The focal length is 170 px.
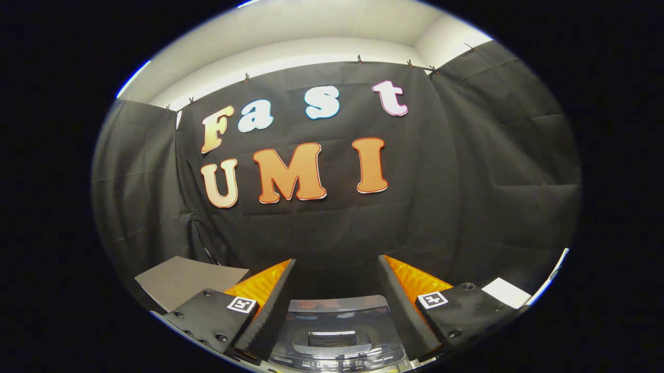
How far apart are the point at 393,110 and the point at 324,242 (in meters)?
0.90

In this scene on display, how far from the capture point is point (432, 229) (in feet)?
2.70

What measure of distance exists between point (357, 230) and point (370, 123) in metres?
0.64

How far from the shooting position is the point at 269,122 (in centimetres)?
80.1

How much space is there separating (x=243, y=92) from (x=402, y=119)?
102.7cm

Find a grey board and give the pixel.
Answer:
(182, 277)

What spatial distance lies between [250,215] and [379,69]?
1298 millimetres

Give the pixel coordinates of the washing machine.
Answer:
[337, 336]

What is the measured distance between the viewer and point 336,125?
0.79 metres

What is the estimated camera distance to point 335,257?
0.85 m

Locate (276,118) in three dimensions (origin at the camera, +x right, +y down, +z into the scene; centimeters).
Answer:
(-33.3, -45.3, 79.7)

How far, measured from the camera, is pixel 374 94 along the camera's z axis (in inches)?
30.45

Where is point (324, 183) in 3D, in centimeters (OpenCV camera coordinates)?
(-5.8, -3.9, 81.9)

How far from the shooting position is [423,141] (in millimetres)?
788

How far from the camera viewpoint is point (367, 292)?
2.866 feet

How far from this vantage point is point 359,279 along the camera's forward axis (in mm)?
865
